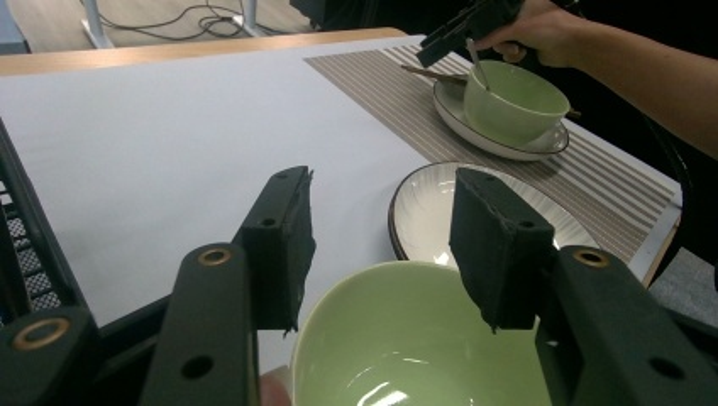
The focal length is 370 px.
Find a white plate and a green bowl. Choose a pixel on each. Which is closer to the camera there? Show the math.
White plate: pixel (422, 202), depth ≈ 31.8 cm
Green bowl: pixel (515, 112), depth ≈ 39.1 cm
Comparison: 31.8 < 39.1
Closer to the camera: white plate
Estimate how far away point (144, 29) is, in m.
1.809
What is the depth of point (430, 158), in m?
0.407
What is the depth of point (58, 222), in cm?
24.6
